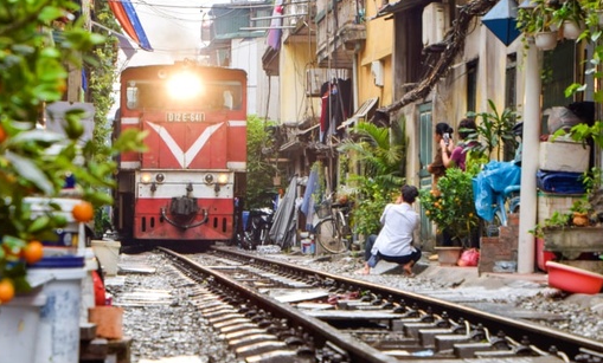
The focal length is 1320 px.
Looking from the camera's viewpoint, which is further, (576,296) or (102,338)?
(576,296)

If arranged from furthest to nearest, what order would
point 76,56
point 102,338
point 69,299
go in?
point 102,338 → point 69,299 → point 76,56

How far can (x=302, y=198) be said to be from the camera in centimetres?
3787

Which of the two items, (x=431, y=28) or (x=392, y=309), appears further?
(x=431, y=28)

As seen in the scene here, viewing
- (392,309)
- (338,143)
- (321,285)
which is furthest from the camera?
(338,143)

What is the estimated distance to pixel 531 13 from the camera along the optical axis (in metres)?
15.0

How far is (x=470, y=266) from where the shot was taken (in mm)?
17295

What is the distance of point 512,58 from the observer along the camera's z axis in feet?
64.7

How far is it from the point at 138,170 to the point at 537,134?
430 inches

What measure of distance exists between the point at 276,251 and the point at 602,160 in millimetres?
18431

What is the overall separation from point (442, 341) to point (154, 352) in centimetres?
186

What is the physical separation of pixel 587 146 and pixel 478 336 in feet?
22.2

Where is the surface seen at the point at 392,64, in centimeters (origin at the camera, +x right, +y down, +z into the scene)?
(194, -250, 2828)

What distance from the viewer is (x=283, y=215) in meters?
36.6

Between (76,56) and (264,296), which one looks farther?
(264,296)

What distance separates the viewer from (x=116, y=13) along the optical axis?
3048 centimetres

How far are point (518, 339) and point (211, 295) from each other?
226 inches

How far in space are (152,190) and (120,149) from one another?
21.3 metres

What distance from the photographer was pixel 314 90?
38576 mm

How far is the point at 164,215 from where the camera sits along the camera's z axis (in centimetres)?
2449

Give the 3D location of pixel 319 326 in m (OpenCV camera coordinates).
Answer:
(0.12, 0.95, 8.67)

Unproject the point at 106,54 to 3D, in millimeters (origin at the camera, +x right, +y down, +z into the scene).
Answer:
(-3858, -2505, 25861)

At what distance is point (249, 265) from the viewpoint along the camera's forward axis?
20.5 meters
